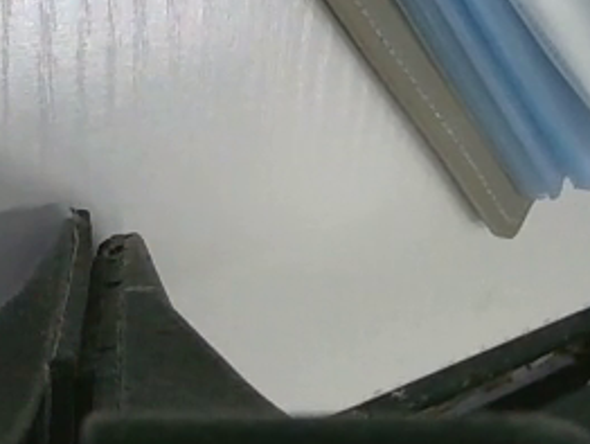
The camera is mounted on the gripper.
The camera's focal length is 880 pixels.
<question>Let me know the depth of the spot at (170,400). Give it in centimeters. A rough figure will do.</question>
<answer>8</answer>
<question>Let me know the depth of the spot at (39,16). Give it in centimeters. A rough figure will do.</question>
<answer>13</answer>
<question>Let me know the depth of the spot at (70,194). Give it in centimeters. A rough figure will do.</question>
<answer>14</answer>
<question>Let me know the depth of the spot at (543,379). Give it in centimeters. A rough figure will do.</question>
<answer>29</answer>
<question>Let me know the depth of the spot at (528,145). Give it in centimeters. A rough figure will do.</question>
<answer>19</answer>
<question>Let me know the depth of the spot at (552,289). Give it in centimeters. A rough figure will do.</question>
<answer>26</answer>
